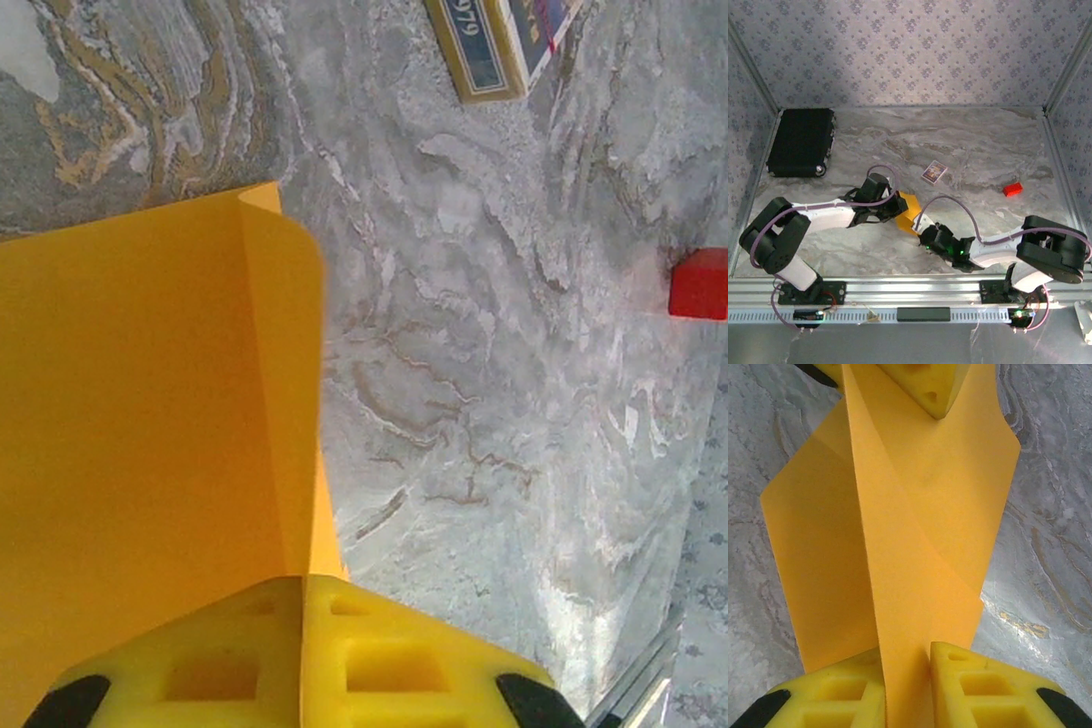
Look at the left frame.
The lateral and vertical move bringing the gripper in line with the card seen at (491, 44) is 0.048 metres to the right and 0.081 metres up.
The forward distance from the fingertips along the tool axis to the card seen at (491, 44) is 0.106 metres.
